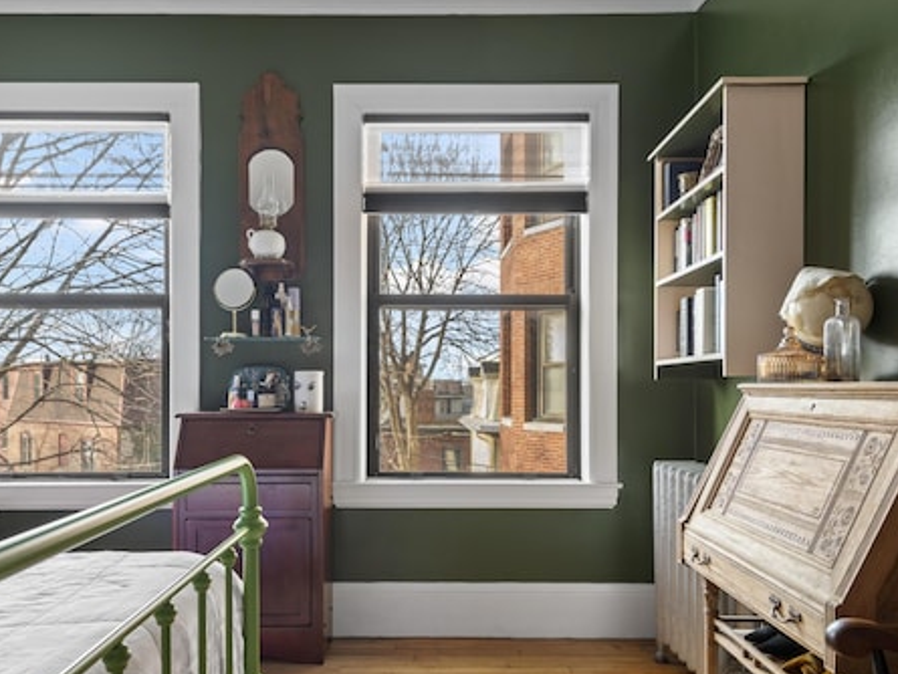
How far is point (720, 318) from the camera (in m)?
2.727
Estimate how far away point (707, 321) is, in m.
2.838
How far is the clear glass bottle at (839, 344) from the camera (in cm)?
200.6
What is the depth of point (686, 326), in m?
3.100
